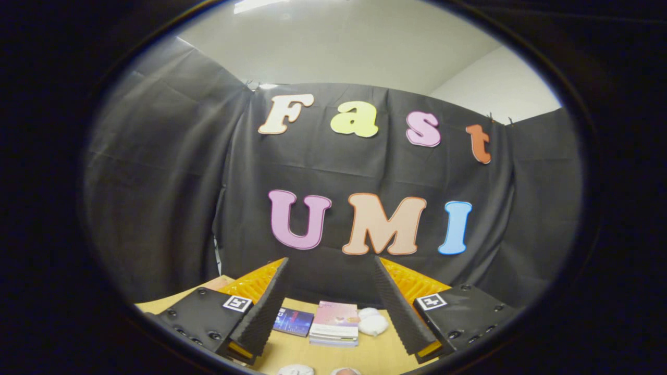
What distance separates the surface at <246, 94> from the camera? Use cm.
Its depth is about 84.7 cm.

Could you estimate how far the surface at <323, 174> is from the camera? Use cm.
It's about 77.0 cm away.

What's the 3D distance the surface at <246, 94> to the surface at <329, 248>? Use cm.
That's roughly 122.8 cm.

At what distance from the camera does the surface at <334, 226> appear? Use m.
Looks like 0.741 m.

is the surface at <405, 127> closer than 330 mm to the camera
no

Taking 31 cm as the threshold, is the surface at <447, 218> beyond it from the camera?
yes

